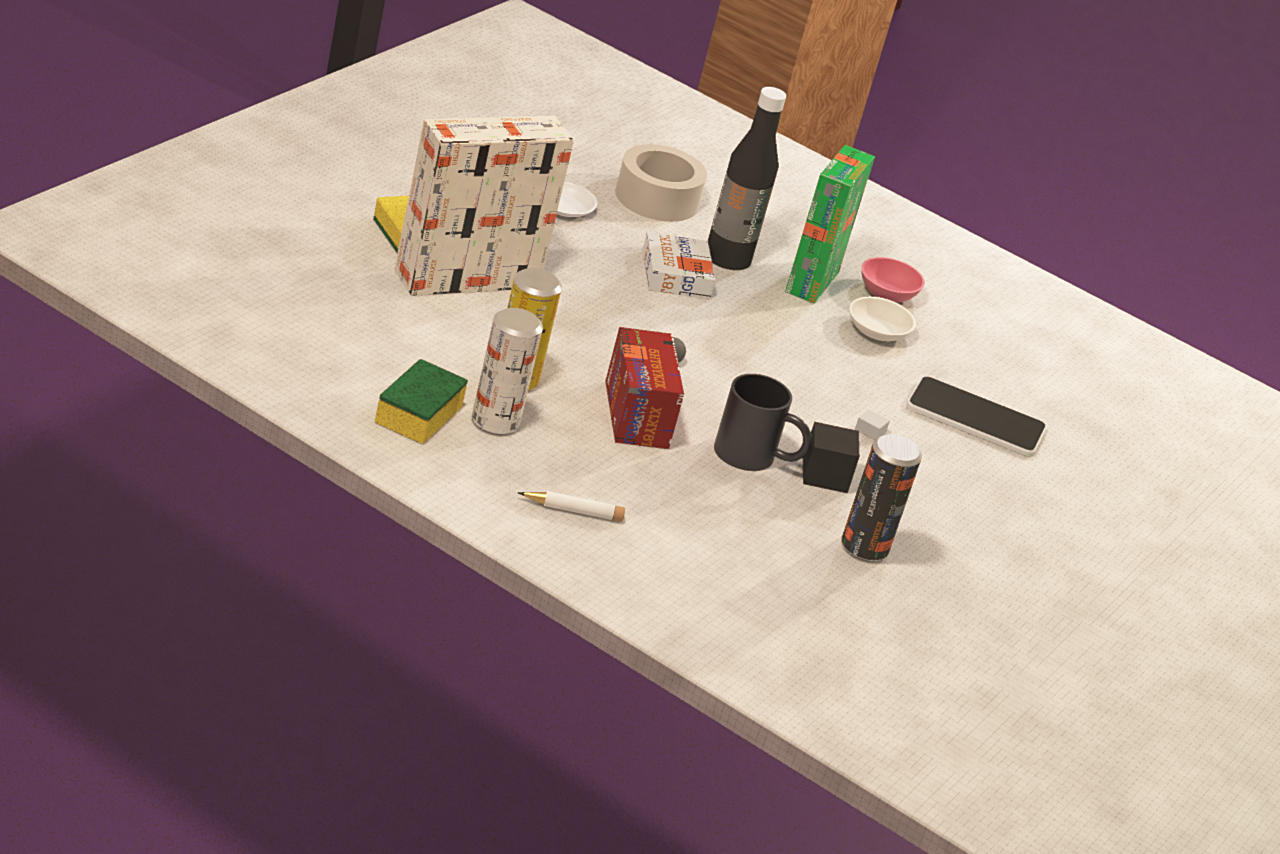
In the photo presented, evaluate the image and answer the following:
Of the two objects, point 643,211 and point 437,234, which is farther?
point 643,211

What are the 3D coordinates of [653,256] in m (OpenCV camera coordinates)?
(0.016, -0.204, 3.114)

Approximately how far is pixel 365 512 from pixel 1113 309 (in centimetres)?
112.6

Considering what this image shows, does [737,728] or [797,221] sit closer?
[737,728]

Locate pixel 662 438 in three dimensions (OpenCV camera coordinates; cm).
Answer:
(2.4, 1.3, 282.7)

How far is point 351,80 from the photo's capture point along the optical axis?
3.37m

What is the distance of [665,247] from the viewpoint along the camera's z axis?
313.8 cm

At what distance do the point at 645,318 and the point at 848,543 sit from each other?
17.65 inches

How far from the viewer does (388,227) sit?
3058 mm

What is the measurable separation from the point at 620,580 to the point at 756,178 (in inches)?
26.88

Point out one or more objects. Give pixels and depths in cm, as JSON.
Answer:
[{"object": "bowl", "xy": [881, 318], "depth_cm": 315.9}]

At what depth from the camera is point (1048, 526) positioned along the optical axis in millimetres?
2878

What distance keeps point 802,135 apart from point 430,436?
170.7cm

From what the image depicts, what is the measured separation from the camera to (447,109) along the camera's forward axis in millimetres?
3362

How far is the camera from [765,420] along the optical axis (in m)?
2.80

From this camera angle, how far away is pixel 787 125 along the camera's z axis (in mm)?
4238

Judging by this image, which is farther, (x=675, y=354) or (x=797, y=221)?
(x=797, y=221)

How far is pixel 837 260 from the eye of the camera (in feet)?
10.47
